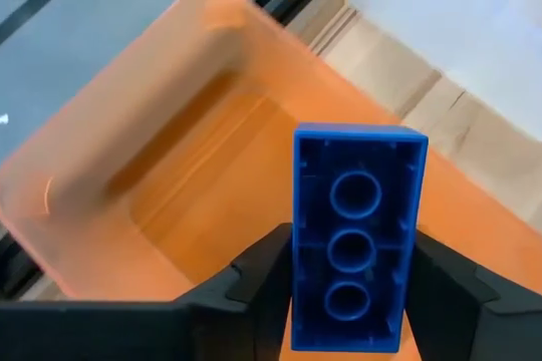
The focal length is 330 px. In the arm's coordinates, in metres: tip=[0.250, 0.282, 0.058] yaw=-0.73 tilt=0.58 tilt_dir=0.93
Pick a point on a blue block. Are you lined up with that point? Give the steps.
Blue block: pixel (357, 236)
Where the gripper would land: (348, 239)
Error right in the image ≈ 0.003 m
Error up in the image ≈ 0.000 m
Image right, in the arm's axes = (cos(yaw), sin(yaw)) = (cos(-0.73), sin(-0.73)) = (0.745, -0.667)
Image up, in the arm's axes = (-sin(yaw), cos(yaw)) = (0.667, 0.745)
Move = error right × image right + error up × image up = 0.003 × (0.745, -0.667) + 0.000 × (0.667, 0.745) = (0.002, -0.002) m
Target = tip + move = (0.250, 0.282) + (0.002, -0.002) = (0.252, 0.280) m
Distance to move = √(0.002² + (-0.002)²) = 0.003 m
Lined up (within 0.02 m)? 0.003 < 0.02, so yes
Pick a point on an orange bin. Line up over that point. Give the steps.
Orange bin: pixel (156, 171)
Where the gripper would land: (348, 239)
Error right in the image ≈ -0.108 m
Error up in the image ≈ 0.043 m
Image right, in the arm's axes = (cos(yaw), sin(yaw)) = (cos(-0.73), sin(-0.73)) = (0.745, -0.667)
Image up, in the arm's axes = (-sin(yaw), cos(yaw)) = (0.667, 0.745)
Move = error right × image right + error up × image up = -0.108 × (0.745, -0.667) + 0.043 × (0.667, 0.745) = (-0.052, 0.104) m
Target = tip + move = (0.250, 0.282) + (-0.052, 0.104) = (0.198, 0.386) m
Distance to move = √((-0.052)² + 0.104²) = 0.116 m
Lined up to begin with (within 0.02 m)? 0.116 ≥ 0.02, so no
